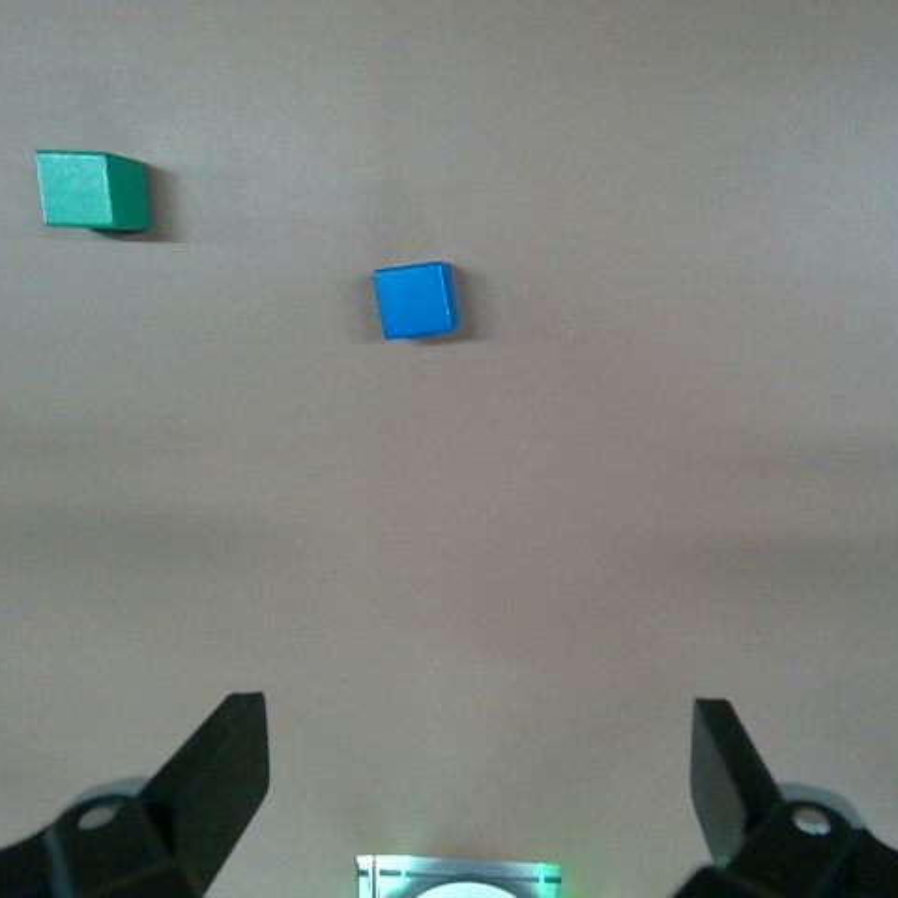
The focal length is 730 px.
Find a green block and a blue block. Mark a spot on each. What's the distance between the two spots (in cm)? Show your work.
Green block: at (96, 191), depth ≈ 48.8 cm
Blue block: at (416, 304), depth ≈ 51.2 cm
Gap across the image ≈ 22.7 cm
Depth gap = 51.2 − 48.8 = 2.4 cm
Total distance = √(gap across the image² + depth gap²) = √(22.7² + 2.4²) = 22.8 cm
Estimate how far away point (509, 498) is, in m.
0.599
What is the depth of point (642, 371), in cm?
57.3
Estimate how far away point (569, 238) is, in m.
0.548
